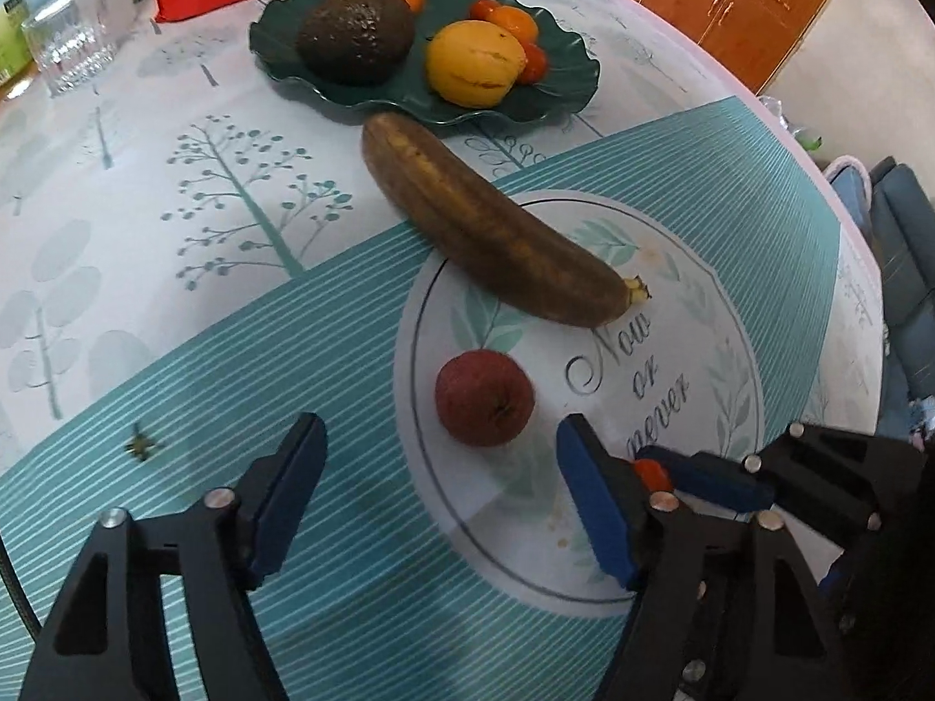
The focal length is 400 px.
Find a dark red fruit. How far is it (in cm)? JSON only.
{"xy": [483, 395], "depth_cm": 11.5}
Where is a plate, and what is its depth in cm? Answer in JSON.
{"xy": [569, 86], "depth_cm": 22.0}
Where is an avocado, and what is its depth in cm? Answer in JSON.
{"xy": [358, 36], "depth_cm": 15.9}
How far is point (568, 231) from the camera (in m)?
0.185
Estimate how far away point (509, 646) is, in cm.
10.6
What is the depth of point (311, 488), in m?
0.097
